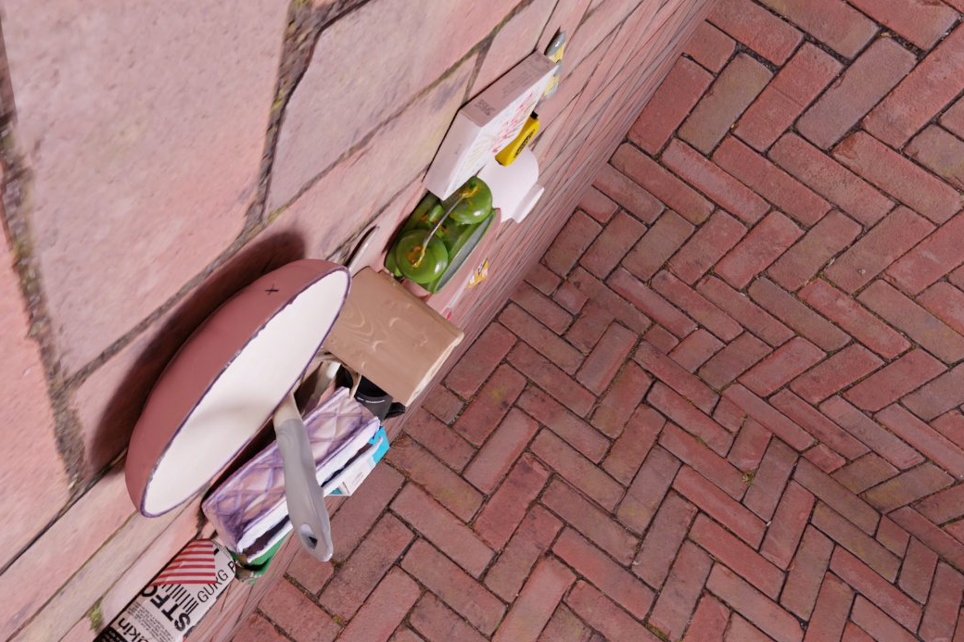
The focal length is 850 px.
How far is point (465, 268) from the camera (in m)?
0.887
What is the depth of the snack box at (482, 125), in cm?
74.6
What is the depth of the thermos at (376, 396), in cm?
109.8
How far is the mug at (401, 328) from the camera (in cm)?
77.8
